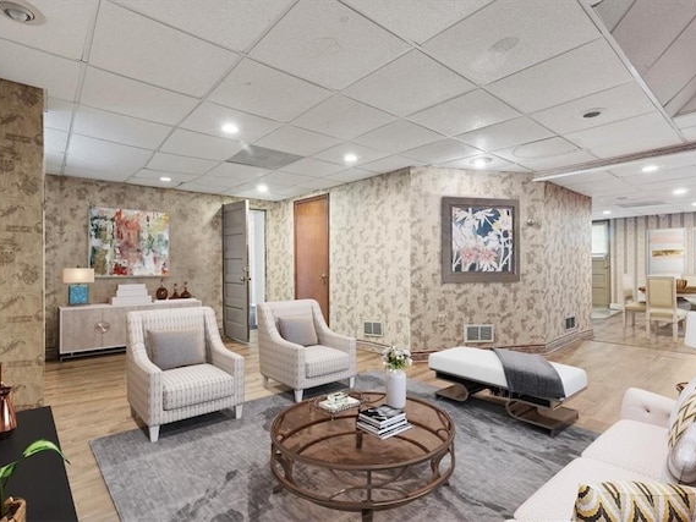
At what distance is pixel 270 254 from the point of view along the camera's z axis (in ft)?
25.5

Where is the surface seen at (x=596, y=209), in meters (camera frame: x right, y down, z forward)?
(5.56, -1.15, 8.76)

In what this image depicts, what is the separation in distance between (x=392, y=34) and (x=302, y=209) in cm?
493

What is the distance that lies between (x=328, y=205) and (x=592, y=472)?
5.30 metres

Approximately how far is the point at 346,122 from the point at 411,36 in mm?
1335

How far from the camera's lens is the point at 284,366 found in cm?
366

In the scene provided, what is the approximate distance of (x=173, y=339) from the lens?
3.20m

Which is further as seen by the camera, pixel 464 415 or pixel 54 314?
pixel 54 314

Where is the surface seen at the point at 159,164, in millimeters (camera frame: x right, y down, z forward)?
(-2399, -1231, 4837)

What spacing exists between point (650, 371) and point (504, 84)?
4.13 meters

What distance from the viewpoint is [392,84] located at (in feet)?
9.12

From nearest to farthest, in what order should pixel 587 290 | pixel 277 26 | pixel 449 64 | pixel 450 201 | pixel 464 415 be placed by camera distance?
pixel 277 26, pixel 449 64, pixel 464 415, pixel 450 201, pixel 587 290

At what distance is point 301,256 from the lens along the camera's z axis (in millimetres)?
6958

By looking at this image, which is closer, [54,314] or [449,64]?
[449,64]

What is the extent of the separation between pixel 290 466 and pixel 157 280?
17.1 ft

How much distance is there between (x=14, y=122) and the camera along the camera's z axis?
2694 millimetres

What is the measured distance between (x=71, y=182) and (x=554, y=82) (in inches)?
244

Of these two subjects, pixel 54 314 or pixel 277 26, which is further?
pixel 54 314

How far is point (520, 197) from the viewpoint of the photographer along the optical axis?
5609mm

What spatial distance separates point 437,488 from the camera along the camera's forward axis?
6.87ft

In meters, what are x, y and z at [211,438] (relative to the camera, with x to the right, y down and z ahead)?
(-1.01, 1.31, 2.82)

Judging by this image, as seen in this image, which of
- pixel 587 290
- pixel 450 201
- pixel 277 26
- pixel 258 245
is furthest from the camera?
pixel 258 245

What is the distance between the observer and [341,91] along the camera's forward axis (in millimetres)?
2863
